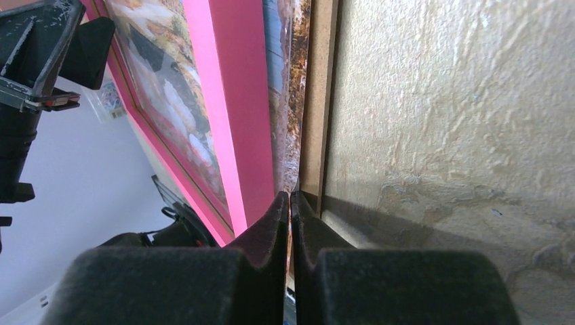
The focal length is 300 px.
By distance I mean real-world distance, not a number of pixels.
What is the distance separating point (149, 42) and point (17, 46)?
0.09 metres

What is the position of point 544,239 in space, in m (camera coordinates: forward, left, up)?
(0.070, -0.060, -0.017)

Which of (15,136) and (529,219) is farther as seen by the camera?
(15,136)

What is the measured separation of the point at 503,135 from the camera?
67 millimetres

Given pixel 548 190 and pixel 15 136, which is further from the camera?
pixel 15 136

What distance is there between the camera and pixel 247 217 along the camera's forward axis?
0.17 metres

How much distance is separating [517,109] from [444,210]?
0.04 metres

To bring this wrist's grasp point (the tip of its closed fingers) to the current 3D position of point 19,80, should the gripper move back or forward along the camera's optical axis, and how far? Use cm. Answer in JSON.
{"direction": "forward", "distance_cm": 7.4}

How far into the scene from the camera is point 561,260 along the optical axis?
0.227 ft

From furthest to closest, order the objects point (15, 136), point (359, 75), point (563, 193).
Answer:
point (15, 136), point (359, 75), point (563, 193)

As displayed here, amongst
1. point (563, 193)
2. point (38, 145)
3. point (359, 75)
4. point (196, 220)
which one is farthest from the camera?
point (38, 145)

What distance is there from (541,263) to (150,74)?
0.31 metres

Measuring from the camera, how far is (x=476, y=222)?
0.08 meters

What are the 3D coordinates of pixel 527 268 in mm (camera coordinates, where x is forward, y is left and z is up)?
(77, -62, -27)

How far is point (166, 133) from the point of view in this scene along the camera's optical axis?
0.33m

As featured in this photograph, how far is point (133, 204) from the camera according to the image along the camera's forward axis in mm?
722

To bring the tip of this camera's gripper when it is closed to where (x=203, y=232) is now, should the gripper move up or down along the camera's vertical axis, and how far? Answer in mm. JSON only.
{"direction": "down", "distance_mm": 81}

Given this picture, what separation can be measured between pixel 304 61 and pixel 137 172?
725 mm

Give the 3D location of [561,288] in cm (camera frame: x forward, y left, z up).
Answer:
(7.2, -6.6, -3.0)

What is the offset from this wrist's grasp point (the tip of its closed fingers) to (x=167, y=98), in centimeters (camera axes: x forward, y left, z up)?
(11.8, 11.3, 7.8)

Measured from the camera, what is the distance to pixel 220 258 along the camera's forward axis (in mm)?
34

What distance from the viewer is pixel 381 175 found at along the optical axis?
4.07 inches

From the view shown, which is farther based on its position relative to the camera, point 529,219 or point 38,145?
point 38,145

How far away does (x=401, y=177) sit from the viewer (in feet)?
0.32

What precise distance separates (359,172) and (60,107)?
0.950ft

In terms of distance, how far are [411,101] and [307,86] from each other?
39 millimetres

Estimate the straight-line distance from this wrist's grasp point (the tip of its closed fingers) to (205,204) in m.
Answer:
0.15
